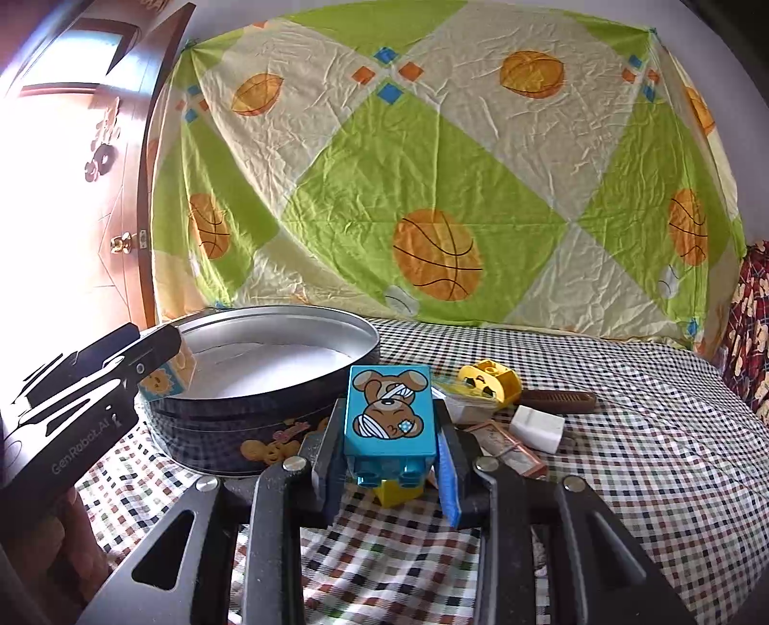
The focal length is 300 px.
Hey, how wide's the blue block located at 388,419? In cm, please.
Something like 3.1 cm.
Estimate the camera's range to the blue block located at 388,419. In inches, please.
About 3.9 in from the camera.
